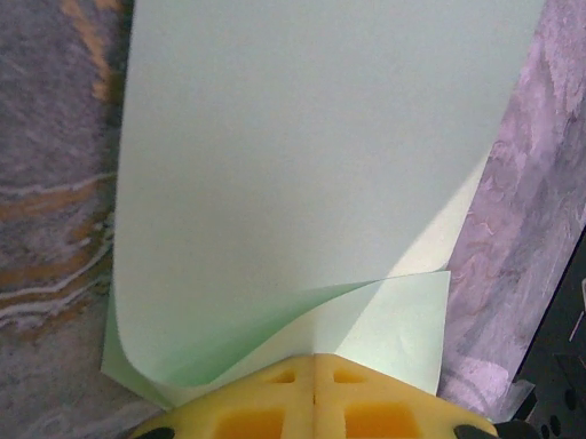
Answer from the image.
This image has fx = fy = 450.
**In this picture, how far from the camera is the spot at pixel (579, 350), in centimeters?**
30.8 cm.

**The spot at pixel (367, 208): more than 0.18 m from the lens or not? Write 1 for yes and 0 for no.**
0

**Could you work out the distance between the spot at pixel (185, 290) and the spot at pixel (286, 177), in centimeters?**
2.3 cm.

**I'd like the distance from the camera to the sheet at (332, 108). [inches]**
2.8 in.

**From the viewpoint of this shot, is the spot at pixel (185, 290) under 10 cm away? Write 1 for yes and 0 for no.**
1

